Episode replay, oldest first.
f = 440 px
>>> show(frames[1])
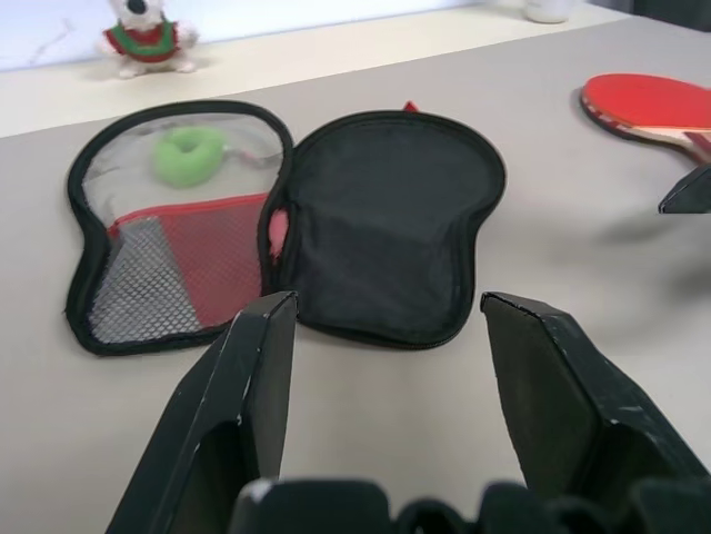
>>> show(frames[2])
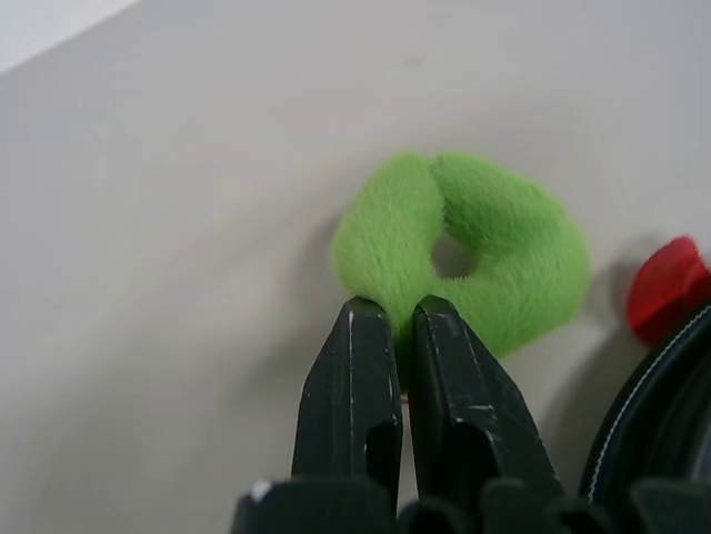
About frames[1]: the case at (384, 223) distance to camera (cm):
28
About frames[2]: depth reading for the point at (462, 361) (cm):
7
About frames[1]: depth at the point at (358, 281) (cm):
24
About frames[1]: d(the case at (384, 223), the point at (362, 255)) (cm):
3
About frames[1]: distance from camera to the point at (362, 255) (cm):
26
